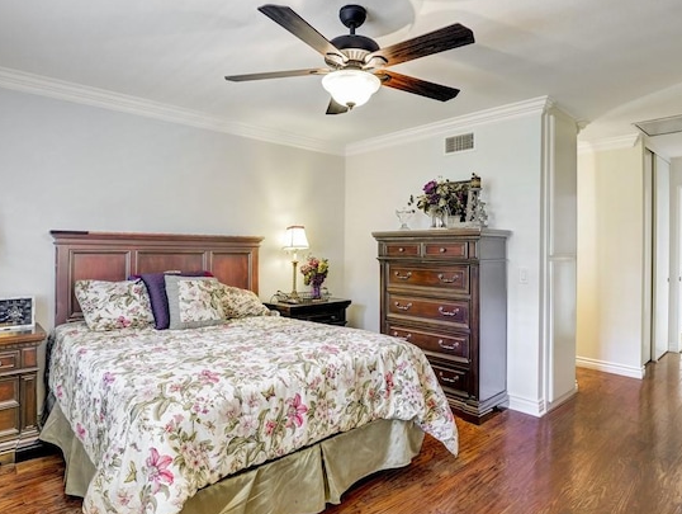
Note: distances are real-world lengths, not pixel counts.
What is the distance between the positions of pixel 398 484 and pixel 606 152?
4.18 m

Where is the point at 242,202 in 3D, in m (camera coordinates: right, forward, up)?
(-0.94, 4.29, 0.53)

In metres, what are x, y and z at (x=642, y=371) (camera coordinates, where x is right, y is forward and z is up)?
(3.12, 4.42, -1.18)

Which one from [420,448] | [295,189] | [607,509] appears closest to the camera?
[607,509]

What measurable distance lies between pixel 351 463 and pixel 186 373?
1027 mm

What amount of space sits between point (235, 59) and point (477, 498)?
2.93 meters

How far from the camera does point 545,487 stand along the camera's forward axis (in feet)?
7.98

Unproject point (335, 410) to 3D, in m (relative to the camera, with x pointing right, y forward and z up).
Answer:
(-0.02, 2.28, -0.78)

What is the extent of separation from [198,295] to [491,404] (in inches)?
94.9

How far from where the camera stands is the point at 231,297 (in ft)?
11.9

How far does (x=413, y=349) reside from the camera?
272cm

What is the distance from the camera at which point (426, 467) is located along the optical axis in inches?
105

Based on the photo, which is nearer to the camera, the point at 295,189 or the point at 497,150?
the point at 497,150

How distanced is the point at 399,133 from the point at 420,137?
0.24m

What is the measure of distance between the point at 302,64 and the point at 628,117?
121 inches

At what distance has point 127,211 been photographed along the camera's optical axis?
364 centimetres

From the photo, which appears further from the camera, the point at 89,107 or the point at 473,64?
the point at 89,107

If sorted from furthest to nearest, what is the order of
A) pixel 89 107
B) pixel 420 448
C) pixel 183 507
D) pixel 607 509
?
1. pixel 89 107
2. pixel 420 448
3. pixel 607 509
4. pixel 183 507

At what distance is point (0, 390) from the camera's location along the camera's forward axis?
2797 mm

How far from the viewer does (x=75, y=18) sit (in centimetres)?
235

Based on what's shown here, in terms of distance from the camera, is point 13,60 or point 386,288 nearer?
point 13,60

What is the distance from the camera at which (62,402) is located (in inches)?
107

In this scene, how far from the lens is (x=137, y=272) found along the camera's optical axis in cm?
360
